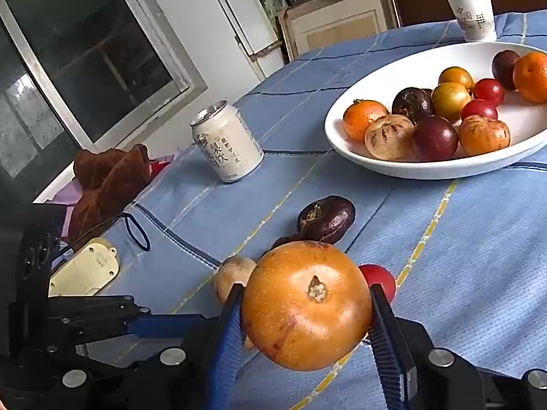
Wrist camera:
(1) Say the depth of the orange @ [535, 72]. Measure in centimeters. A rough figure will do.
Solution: Roughly 24 centimeters from the viewpoint.
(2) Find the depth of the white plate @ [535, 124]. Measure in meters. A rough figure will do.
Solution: Close to 0.24 meters.
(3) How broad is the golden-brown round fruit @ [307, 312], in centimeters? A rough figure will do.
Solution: Around 4 centimeters across.
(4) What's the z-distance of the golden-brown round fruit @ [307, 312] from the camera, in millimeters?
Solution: It's about 96 millimeters away.
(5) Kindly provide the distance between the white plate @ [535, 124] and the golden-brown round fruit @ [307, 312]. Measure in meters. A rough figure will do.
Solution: They're about 0.26 meters apart.
